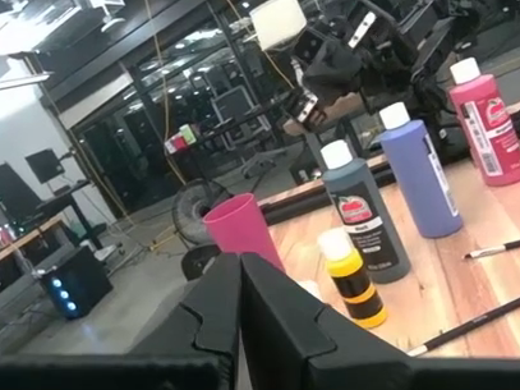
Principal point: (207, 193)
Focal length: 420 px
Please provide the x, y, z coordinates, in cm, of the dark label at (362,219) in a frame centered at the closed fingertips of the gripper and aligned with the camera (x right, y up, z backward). (15.5, -0.8, -32.9)
